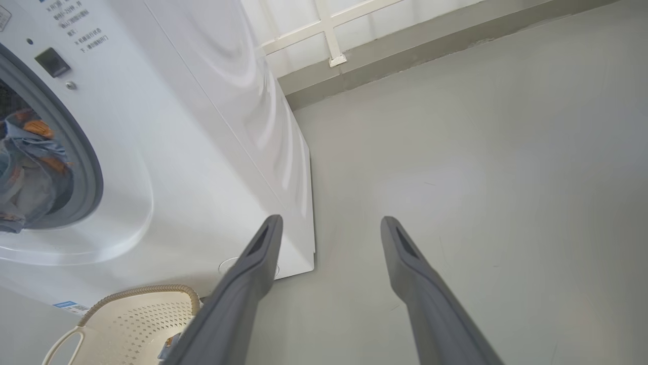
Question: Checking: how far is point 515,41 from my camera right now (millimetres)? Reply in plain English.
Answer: The camera sees point 515,41 at a depth of 841 millimetres.

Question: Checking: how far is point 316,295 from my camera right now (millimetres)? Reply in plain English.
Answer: The camera sees point 316,295 at a depth of 465 millimetres.

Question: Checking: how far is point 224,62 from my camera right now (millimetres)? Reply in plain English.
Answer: The camera sees point 224,62 at a depth of 345 millimetres.

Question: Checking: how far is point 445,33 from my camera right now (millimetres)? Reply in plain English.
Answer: The camera sees point 445,33 at a depth of 910 millimetres.

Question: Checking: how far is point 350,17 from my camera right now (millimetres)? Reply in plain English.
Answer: The camera sees point 350,17 at a depth of 943 millimetres.

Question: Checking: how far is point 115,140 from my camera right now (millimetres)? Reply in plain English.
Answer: The camera sees point 115,140 at a depth of 275 millimetres.

